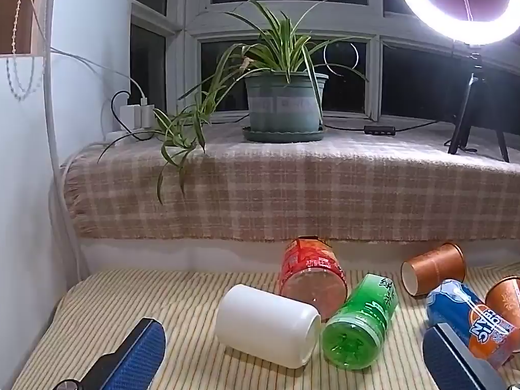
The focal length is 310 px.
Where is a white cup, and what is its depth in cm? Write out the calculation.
Location: (265, 325)
Edges: (257, 356), (277, 295)
Span in pixels = √((277 − 257)² + (356 − 295)²) = 64 px
True span ≈ 6.8 cm
Distance = focal length × true span / span in pixels = 310 × 6.8 / 64 = 32.9 cm
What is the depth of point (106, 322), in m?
0.374
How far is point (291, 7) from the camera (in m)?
0.936
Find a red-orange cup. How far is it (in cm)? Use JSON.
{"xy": [509, 298], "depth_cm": 33.2}
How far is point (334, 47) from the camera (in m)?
1.037
